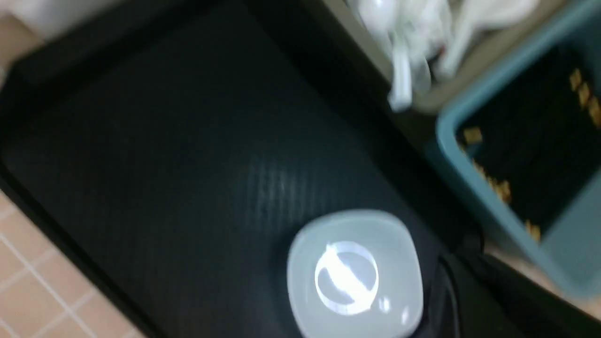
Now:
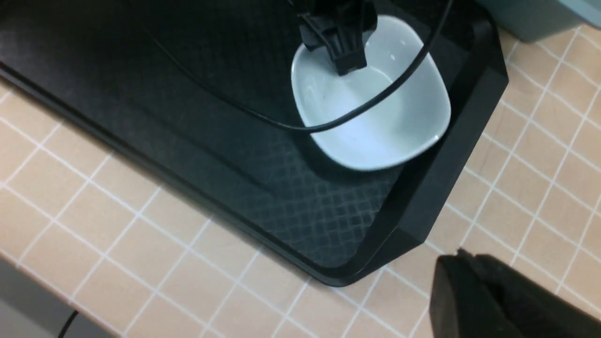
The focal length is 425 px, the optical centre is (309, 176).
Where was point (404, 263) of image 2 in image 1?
out of view
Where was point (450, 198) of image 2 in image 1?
out of view
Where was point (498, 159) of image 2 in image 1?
out of view
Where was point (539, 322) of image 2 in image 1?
on the gripper
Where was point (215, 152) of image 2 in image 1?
[198, 317]
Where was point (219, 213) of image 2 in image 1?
out of view
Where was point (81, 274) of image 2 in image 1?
out of view
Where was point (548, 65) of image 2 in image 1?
hidden
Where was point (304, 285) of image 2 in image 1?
out of view
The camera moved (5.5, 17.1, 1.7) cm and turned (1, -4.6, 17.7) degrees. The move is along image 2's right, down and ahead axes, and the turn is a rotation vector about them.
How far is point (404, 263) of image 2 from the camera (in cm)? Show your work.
Match in image 1: out of view, so can't triangulate
Depth ≈ 37.8 cm
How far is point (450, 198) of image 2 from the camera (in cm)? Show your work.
Match in image 1: out of view, so can't triangulate
Depth ≈ 39.9 cm
